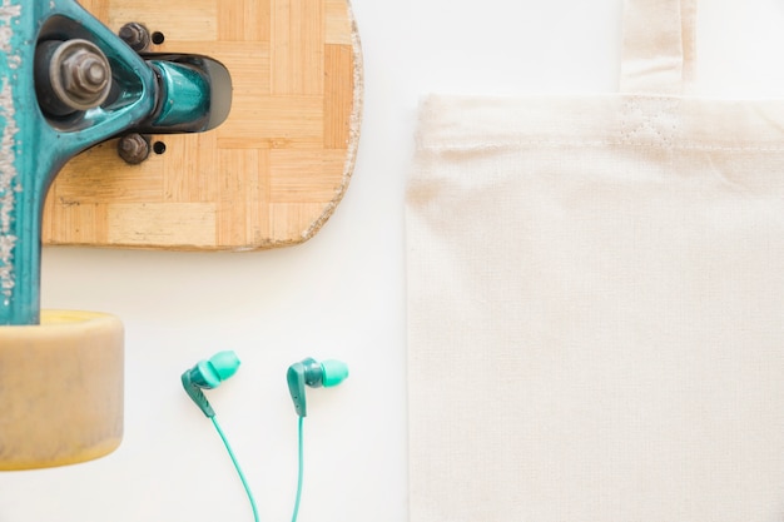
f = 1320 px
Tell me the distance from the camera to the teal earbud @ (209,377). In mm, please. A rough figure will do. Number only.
491
